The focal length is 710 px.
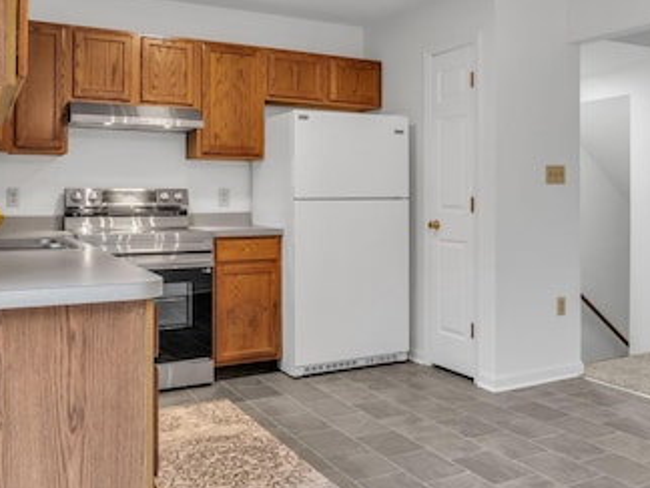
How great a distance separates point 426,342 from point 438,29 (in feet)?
6.73

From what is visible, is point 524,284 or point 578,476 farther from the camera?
point 524,284

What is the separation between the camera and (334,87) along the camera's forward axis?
4.98 m

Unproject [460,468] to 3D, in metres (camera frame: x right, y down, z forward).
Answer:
(0.56, 0.92, 2.93)

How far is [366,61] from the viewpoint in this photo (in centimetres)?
506

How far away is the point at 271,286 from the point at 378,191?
2.99ft

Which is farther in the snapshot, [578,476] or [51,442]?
[578,476]

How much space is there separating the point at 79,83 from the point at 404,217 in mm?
2157

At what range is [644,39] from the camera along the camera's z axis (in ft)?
15.5

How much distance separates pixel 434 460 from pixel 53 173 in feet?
9.84

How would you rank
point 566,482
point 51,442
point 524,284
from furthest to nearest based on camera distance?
1. point 524,284
2. point 566,482
3. point 51,442

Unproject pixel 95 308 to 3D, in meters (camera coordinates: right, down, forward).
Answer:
(-0.54, 0.15, 1.77)

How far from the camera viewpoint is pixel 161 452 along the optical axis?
3244 mm

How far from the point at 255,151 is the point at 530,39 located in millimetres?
1937

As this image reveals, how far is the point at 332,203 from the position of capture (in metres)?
4.50

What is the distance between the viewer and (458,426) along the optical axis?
11.4ft

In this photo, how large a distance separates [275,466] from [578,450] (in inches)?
51.6

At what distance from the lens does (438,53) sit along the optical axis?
4.49 m

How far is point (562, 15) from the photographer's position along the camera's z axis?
13.6 ft

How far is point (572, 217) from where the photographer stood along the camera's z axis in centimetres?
425

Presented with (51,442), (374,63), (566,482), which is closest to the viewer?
(51,442)

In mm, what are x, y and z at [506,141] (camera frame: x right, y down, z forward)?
(1058, -595, 4005)

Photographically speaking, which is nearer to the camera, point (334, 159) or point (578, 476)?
point (578, 476)
